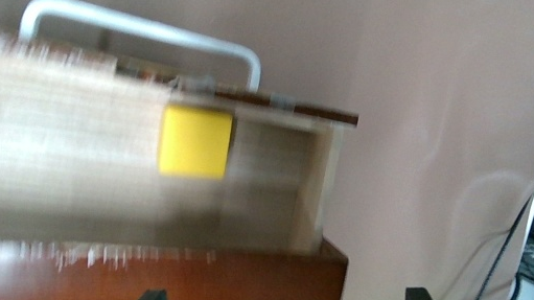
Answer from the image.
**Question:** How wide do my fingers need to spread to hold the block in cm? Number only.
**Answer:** 5.5

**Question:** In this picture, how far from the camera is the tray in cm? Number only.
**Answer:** 31.8

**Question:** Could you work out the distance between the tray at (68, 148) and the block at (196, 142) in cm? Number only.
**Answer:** 10.3

